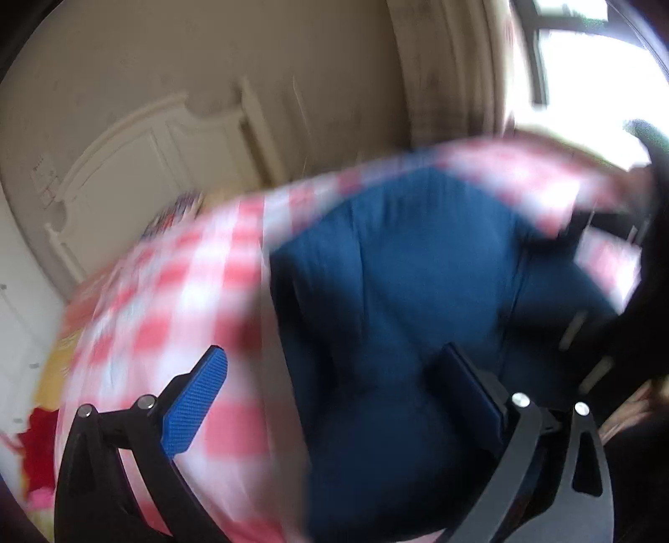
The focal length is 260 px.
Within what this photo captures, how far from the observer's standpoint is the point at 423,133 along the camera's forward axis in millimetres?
900

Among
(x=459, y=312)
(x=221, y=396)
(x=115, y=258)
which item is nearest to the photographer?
(x=459, y=312)

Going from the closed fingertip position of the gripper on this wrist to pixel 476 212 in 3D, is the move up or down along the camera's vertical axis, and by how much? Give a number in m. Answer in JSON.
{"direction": "up", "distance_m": 0.078}

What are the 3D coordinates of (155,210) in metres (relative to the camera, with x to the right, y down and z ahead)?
(-0.874, -0.313, 1.024)

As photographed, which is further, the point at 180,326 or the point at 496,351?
the point at 180,326

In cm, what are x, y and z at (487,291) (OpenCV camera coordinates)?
(8.7, 1.0, 12.6)

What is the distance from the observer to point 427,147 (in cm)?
92.0

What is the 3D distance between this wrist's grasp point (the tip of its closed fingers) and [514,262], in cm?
12.6

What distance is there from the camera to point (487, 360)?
0.101 m

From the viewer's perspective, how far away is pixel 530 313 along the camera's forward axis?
0.107 metres

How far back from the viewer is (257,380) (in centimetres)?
21.5

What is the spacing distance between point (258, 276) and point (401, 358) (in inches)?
10.53

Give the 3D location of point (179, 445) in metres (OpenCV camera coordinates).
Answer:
(-0.049, 0.055, 0.058)

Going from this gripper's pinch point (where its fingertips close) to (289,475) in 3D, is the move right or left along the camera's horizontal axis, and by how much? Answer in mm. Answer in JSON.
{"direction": "left", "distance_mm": 32}

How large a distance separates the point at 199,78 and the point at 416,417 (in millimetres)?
1292

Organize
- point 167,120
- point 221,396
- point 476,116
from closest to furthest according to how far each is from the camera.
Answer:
point 221,396, point 476,116, point 167,120

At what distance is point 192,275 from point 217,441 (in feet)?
0.743

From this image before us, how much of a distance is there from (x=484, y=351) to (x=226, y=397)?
0.204m

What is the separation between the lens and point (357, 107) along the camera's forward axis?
40.97 inches

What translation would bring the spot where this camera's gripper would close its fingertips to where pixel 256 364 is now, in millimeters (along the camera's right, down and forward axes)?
(-74, 53, 99)

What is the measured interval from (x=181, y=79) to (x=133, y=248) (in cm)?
87.1

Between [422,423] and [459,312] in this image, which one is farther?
[459,312]

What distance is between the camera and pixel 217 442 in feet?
0.525

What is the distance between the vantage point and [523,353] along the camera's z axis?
98 mm

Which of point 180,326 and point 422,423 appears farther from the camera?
point 180,326

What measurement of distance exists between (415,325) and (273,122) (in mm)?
1162

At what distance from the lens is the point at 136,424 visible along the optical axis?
0.048 metres
